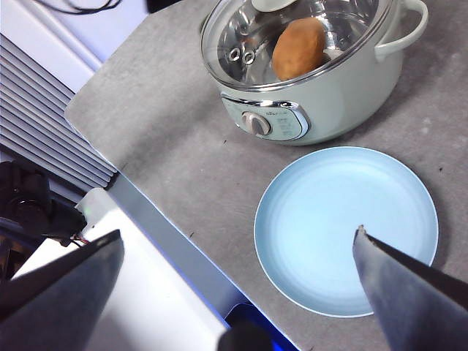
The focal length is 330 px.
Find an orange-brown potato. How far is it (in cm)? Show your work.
Location: (297, 53)
Edge pixels: (274, 48), (323, 48)
Apparent size = 323 − 274 = 49 px
Real size ≈ 6.4 cm
Depth = focal length × real size ÷ apparent size = 330 × 6.4 ÷ 49 = 43.1 cm
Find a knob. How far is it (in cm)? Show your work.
Location: (257, 126)
Edge pixels: (242, 119), (270, 130)
Apparent size = √((270 − 242)² + (130 − 119)²) = 30 px
Real size ≈ 3.9 cm
Depth = focal length × real size ÷ apparent size = 330 × 3.9 ÷ 30 = 42.9 cm
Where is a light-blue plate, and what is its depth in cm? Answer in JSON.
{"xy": [337, 189], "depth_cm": 41.3}
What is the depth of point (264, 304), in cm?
39.1
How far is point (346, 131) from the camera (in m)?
0.429
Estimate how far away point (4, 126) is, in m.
1.311
